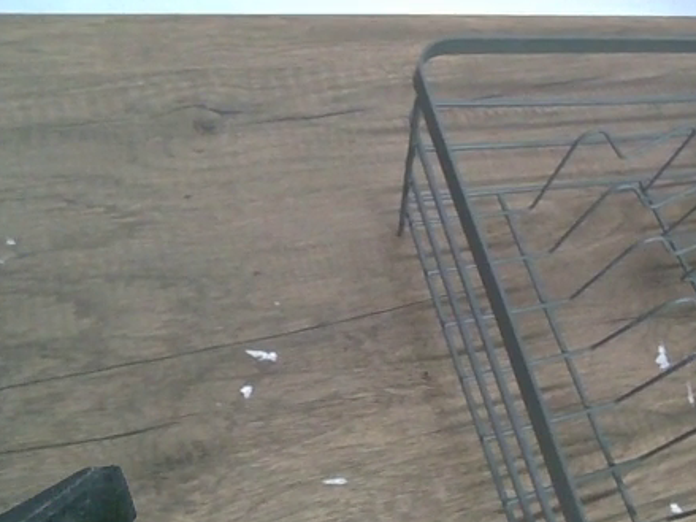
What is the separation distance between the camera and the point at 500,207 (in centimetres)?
38.4

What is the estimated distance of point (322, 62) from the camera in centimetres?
41.6

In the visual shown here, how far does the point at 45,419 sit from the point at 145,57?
0.722ft

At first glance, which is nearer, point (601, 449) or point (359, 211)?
point (601, 449)

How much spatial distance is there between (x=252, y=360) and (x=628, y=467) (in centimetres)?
20.5

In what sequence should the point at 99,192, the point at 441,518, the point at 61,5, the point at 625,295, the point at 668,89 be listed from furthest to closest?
the point at 668,89 > the point at 61,5 > the point at 625,295 > the point at 99,192 > the point at 441,518

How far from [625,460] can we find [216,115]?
0.997 feet

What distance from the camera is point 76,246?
325mm

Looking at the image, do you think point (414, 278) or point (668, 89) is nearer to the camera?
point (414, 278)

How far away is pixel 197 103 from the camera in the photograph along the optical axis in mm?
381

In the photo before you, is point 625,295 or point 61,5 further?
point 61,5

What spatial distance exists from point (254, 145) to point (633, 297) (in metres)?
0.25

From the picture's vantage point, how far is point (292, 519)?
278mm

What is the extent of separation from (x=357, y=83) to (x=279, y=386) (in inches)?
8.29

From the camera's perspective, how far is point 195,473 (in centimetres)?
28.2

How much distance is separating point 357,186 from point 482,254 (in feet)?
0.52

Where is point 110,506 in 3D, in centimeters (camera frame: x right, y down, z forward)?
(-3.4, 3.5, 9.2)

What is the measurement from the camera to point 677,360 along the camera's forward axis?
13.86 inches

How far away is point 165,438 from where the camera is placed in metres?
0.29

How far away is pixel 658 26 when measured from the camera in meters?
0.51

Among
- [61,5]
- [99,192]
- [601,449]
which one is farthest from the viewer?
[61,5]

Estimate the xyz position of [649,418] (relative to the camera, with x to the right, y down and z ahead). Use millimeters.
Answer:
(170, 89, 331)

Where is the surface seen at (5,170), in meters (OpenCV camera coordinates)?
(-0.174, -0.046, 0.338)
